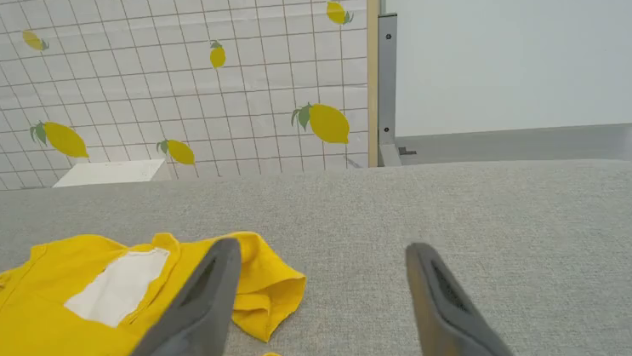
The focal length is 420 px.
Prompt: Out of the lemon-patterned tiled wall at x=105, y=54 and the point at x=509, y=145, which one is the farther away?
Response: point at x=509, y=145

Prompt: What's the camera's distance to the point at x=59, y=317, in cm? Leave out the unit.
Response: 24.1

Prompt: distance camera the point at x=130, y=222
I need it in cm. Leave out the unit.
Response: 33.9

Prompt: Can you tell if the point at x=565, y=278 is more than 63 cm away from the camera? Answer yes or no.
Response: no

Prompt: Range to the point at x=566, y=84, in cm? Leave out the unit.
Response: 99.4

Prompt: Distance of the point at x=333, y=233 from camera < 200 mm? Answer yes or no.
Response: no

